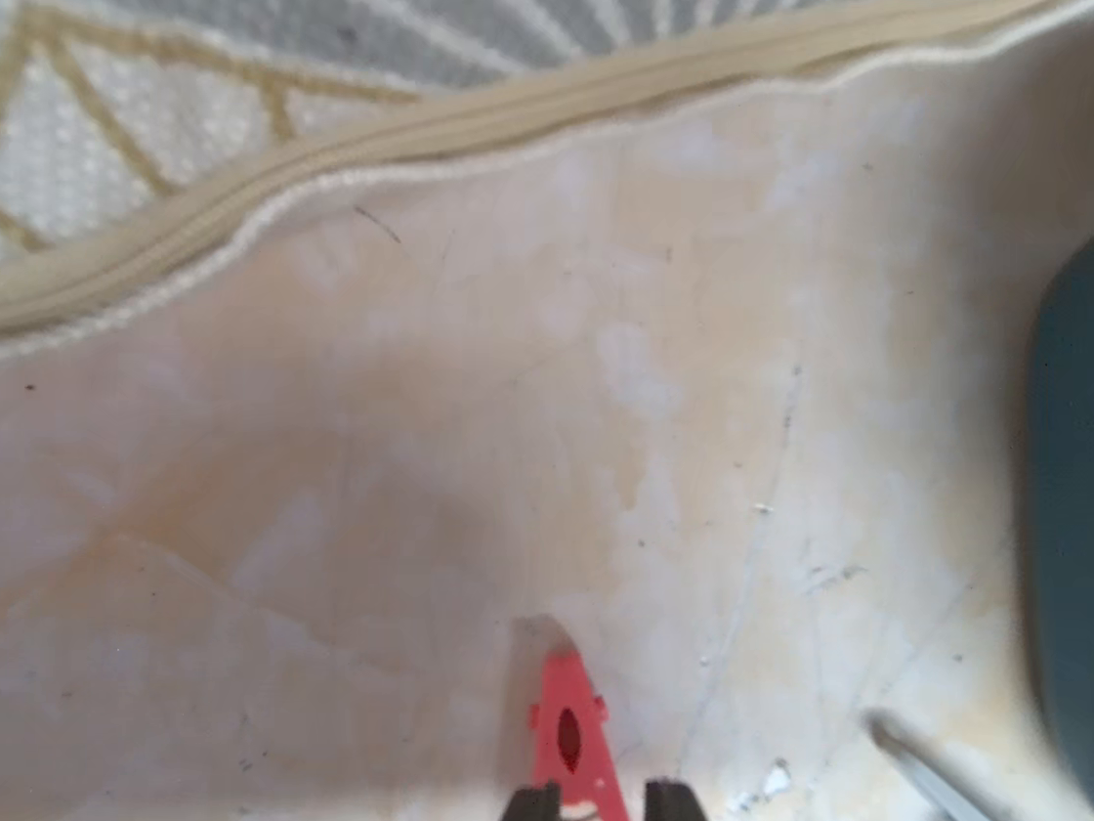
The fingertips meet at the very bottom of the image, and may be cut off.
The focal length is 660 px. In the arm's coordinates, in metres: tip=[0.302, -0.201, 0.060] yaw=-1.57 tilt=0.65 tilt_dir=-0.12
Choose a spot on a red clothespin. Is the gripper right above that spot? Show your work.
Red clothespin: at (570, 712)
Going straight down, the gripper lands at: (575, 738)
Offset right in the image ~ 0.000 m
Offset up in the image ~ 0.005 m
Image right, in the arm's axes = (cos(yaw), sin(yaw)) = (cos(-1.57), sin(-1.57)) = (0.001, -1.000)
Image up, in the arm's axes = (-sin(yaw), cos(yaw)) = (1.000, 0.001)
Move = offset right * image right + offset up * image up = 0.000 * (0.001, -1.000) + 0.005 * (1.000, 0.001) = (0.005, 0.000) m
Goal = tip + move = (0.302, -0.201) + (0.005, 0.000) = (0.307, -0.201) m
Distance to move = sqrt(0.005**2 + 0.000**2) = 0.005 m
Lined up (within 0.02 m)? 0.005 < 0.02, so yes
